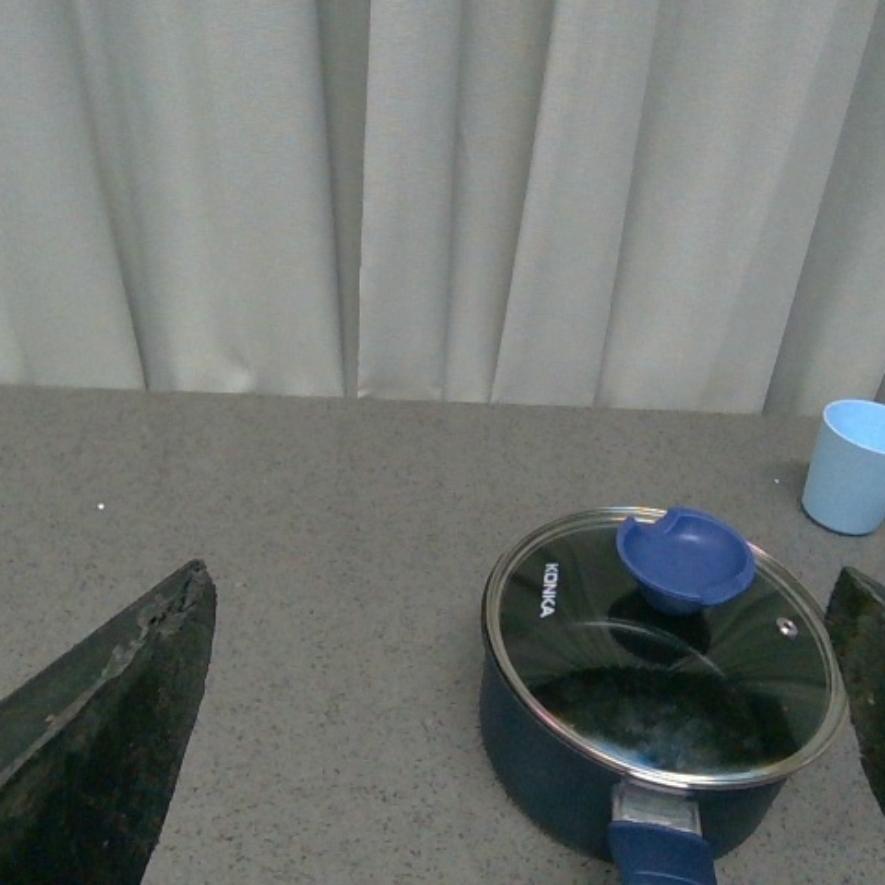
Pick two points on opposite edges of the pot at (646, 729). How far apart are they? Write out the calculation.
Actual size: about 16.2 cm
Opposite edges: (499, 560), (776, 793)
Size in the image = sqrt((776 - 499)^2 + (793 - 560)^2) = 362 px
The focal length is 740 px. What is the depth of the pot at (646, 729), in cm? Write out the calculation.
Distance = focal length * actual size / size in the image = 740 * 16.2 / 362 = 33.1 cm
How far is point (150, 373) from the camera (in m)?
0.682
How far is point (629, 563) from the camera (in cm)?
32.8
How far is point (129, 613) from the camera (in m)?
0.085
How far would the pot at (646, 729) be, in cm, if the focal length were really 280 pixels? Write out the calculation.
Distance = focal length * actual size / size in the image = 280 * 16.2 / 362 = 12.5 cm
